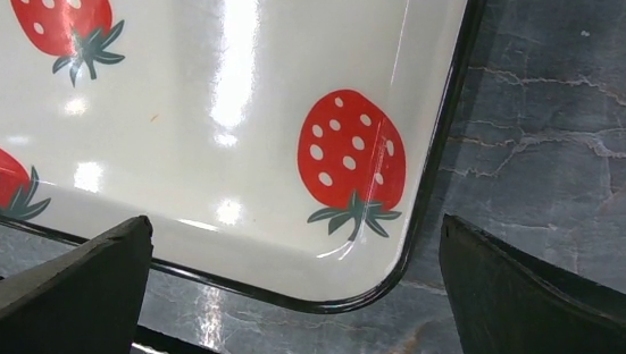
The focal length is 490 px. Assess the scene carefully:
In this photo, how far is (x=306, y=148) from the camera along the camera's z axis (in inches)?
7.67

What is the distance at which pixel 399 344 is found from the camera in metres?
0.237

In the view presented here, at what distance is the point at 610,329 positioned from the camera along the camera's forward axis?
0.069 metres

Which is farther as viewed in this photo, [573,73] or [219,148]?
[219,148]

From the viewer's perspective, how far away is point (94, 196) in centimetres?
23.4

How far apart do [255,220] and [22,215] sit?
0.120 metres

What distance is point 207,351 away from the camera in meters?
0.274

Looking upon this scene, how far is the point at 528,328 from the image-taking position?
9.3cm

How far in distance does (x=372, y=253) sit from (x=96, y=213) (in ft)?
0.441

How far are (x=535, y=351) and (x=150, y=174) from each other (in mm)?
176

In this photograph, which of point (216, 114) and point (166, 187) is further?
point (166, 187)

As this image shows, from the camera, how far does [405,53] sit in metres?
0.168

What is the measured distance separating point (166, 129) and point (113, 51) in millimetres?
38

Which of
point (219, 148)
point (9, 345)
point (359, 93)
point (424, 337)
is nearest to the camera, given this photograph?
point (9, 345)

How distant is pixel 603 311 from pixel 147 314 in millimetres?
245

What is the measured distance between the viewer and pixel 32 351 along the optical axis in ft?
0.269

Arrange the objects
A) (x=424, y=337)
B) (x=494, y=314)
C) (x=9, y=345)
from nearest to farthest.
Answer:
(x=9, y=345) < (x=494, y=314) < (x=424, y=337)

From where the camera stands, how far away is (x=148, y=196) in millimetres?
226

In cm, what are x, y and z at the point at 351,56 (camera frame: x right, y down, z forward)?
(1.4, -4.3, 17.4)

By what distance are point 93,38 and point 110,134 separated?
0.140ft

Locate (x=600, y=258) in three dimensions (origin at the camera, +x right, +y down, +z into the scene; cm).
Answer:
(11.1, 3.1, 19.2)

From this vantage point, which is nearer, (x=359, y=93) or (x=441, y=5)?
(x=441, y=5)

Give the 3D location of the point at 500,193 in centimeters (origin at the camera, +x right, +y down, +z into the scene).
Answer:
(7.1, 0.6, 18.9)
